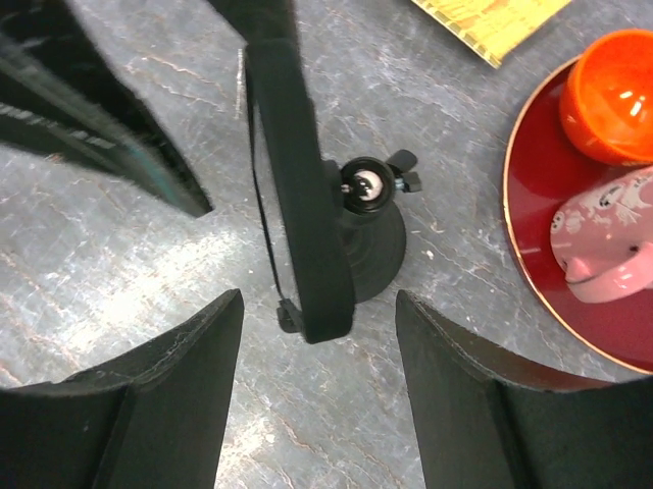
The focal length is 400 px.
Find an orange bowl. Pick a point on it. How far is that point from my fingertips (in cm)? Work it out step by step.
Where the fingertips would meet: pixel (319, 301), depth ~ 14.9 cm
Orange bowl: pixel (606, 101), depth ~ 34.2 cm
Forward = object depth - fingertip depth = 34.2 - 14.9 = 19.3 cm
Right of the fingertips ~ 24.6 cm
Down from the fingertips ~ -14.6 cm
Distance = sqrt(forward**2 + right**2 + down**2) = sqrt(19.3**2 + 24.6**2 + (-14.6)**2) = 34.5 cm
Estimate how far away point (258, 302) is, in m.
0.336
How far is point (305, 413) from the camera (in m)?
0.326
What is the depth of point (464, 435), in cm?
7.9
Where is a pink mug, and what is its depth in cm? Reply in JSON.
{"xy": [602, 231], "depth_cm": 28.4}
